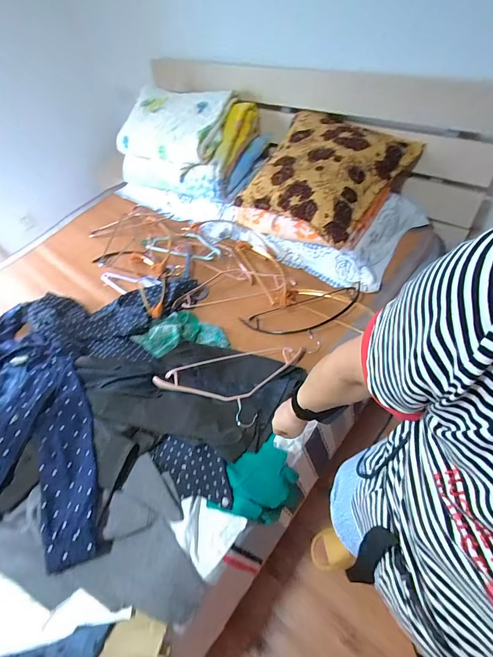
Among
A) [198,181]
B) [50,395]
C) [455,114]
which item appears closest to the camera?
[50,395]

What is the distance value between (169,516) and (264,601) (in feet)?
1.779

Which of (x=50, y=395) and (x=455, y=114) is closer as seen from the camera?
(x=50, y=395)

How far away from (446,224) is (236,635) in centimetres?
146.6

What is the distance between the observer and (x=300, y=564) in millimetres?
1069

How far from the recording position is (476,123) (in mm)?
993

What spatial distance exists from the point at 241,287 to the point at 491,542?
40.37 inches

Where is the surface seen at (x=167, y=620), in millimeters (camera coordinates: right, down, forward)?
(-155, 576, 662)

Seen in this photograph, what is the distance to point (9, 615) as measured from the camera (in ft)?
2.202

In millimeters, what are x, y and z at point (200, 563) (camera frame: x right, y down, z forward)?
(-96, 495, 707)

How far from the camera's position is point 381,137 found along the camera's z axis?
1108mm

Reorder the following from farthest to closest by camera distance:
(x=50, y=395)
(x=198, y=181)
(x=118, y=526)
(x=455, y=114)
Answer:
1. (x=198, y=181)
2. (x=455, y=114)
3. (x=50, y=395)
4. (x=118, y=526)

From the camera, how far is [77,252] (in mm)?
1386

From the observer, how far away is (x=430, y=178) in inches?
44.01

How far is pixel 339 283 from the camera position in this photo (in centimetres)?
110.9

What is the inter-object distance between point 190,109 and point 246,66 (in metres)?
0.286

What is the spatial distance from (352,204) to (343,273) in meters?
0.217

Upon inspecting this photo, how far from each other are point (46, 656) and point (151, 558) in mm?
242

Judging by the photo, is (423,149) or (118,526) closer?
(118,526)

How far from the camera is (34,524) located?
2.428ft

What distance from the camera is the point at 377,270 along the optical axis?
3.627 feet

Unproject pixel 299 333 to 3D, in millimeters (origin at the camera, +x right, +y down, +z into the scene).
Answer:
(163, 15, 1026)

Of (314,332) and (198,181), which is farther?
(198,181)
